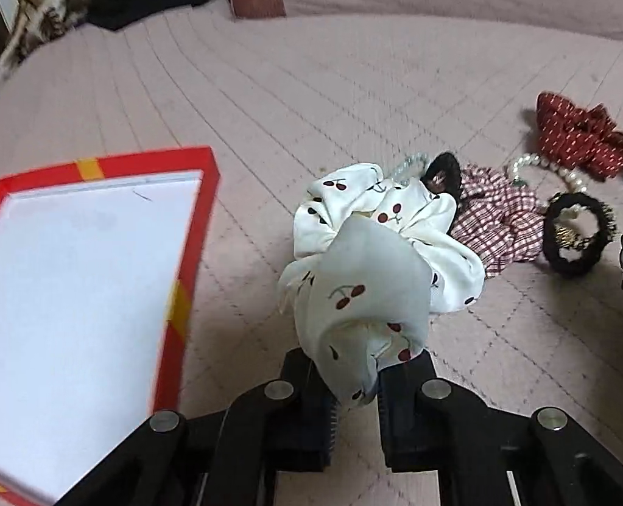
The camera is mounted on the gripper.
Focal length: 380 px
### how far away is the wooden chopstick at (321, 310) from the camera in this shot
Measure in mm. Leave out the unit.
not found

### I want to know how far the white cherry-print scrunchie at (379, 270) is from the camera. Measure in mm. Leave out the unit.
87

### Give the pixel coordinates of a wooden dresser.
not in view

